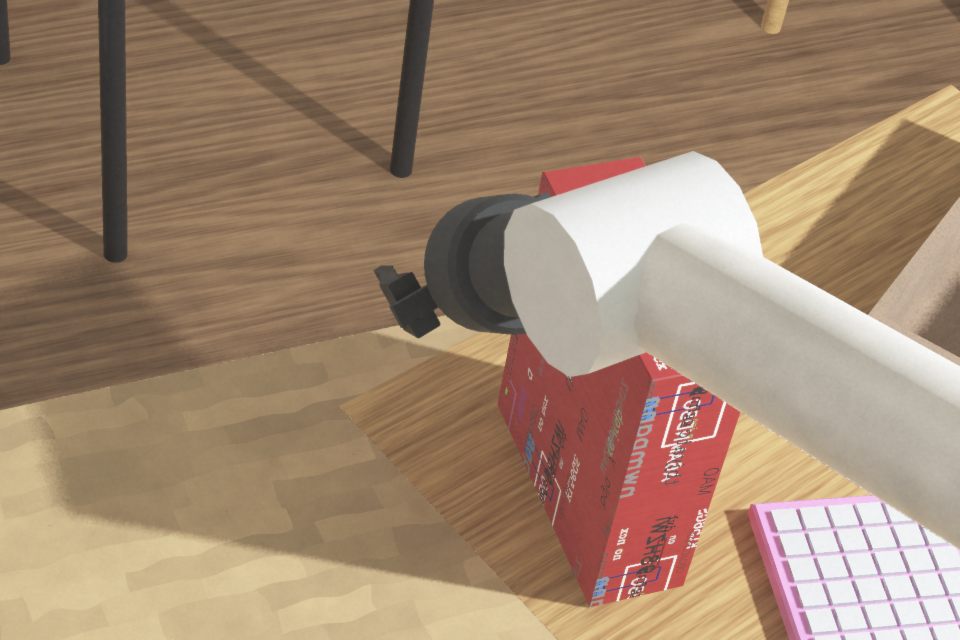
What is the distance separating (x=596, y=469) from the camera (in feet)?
3.864

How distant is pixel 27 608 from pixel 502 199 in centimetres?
46.0

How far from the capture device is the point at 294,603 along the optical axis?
1.207 m

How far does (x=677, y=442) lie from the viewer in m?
1.129

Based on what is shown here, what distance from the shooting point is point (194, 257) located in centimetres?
239.6

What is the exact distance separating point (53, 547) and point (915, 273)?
58.7 centimetres

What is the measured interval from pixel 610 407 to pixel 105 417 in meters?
0.342

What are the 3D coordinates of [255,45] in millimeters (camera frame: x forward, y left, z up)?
(2670, 295, 360)

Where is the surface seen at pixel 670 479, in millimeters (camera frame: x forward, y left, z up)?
(1155, -108, -91)

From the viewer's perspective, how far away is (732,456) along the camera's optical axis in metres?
1.325

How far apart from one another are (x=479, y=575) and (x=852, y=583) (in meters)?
0.229

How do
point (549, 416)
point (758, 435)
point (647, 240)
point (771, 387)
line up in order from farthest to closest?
point (758, 435) > point (549, 416) > point (647, 240) > point (771, 387)

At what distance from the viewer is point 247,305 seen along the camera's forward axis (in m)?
2.353

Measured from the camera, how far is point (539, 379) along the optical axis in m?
1.245

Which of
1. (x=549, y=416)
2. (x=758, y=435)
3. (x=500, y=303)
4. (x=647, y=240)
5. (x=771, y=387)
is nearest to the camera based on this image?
(x=771, y=387)

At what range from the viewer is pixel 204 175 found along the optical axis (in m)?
2.492

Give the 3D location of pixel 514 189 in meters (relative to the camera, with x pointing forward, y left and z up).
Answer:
(2.541, -0.043, 0.163)

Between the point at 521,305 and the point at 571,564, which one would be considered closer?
the point at 521,305

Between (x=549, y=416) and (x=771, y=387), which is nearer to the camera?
(x=771, y=387)

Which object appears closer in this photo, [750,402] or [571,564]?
[750,402]

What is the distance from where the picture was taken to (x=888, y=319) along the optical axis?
4.337ft

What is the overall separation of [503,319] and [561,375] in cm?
32.6

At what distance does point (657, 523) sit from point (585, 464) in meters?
0.054
